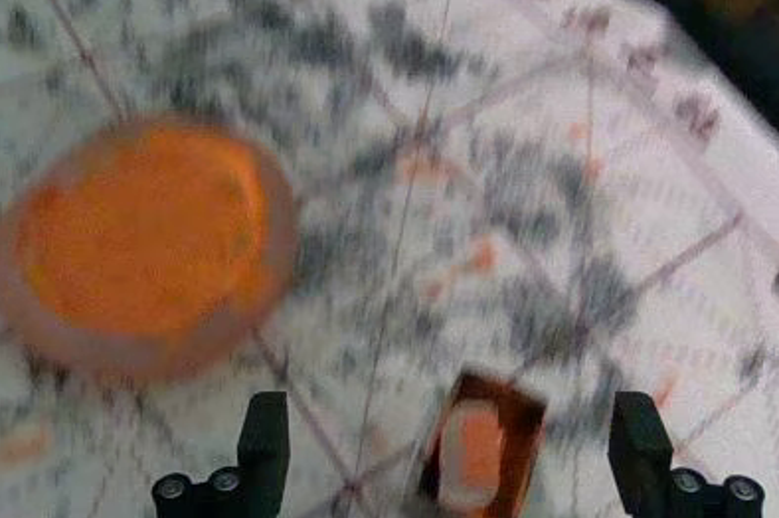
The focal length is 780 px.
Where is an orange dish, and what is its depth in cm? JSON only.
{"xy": [149, 250], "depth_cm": 25.7}
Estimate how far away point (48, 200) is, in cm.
25.8
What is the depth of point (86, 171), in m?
0.27
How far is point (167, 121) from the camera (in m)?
0.29
